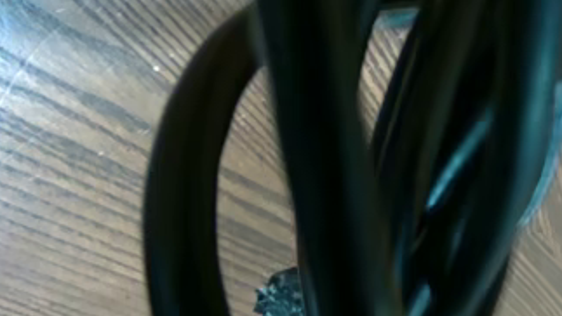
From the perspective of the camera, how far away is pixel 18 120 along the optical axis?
0.20 m

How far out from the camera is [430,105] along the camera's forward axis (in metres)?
0.09

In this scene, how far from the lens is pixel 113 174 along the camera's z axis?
22.7 cm

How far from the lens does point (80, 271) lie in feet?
0.84

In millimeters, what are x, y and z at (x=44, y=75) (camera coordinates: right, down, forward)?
(-73, -25, 195)

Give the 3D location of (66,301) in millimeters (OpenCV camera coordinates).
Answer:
(-95, 65, 268)

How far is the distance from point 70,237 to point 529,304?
0.31 m

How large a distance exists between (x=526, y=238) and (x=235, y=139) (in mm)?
202

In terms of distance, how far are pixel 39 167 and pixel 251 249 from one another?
0.10 meters

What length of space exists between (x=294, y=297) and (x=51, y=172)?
10.1 cm

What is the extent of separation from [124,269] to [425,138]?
0.669ft

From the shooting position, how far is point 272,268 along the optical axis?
286 mm

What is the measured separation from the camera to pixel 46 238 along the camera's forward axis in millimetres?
241

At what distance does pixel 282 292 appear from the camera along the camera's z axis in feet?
0.63

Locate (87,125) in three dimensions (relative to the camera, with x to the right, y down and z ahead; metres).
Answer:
(-0.065, -0.010, 0.210)

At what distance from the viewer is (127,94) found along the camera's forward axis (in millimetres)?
206

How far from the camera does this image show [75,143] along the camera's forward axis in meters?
0.21
